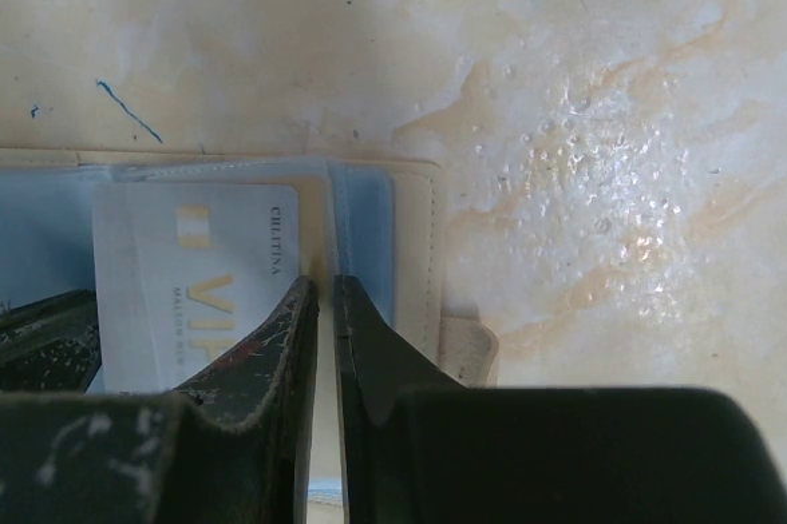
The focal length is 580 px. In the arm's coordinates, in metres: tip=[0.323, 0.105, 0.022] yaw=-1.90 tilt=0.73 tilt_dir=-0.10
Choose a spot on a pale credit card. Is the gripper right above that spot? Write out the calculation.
Pale credit card: at (194, 239)
Spot straight below the gripper: (334, 276)
Error right in the image ≈ -0.037 m
Error up in the image ≈ 0.010 m
Image right, in the arm's axes = (cos(yaw), sin(yaw)) = (cos(-1.90), sin(-1.90)) = (-0.323, -0.946)
Image up, in the arm's axes = (-sin(yaw), cos(yaw)) = (0.946, -0.323)
Move = error right * image right + error up * image up = -0.037 * (-0.323, -0.946) + 0.010 * (0.946, -0.323) = (0.021, 0.032) m
Goal = tip + move = (0.323, 0.105) + (0.021, 0.032) = (0.344, 0.137) m
Distance to move = sqrt(0.021^2 + 0.032^2) = 0.038 m
Lined up (within 0.02 m)? 0.038 >= 0.02, so no
